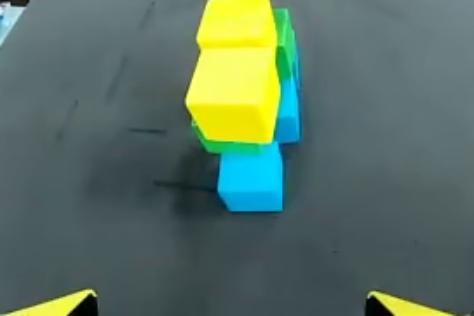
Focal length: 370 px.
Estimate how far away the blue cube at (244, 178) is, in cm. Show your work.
True size ≈ 3.2 cm
Endpoints: (220, 178), (283, 178)
Apparent size = 283 − 220 = 63 px
Depth = focal length × true size ÷ apparent size = 370 × 3.2 ÷ 63 = 18.8 cm
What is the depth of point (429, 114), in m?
0.209
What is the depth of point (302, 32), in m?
0.262
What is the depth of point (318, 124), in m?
0.225
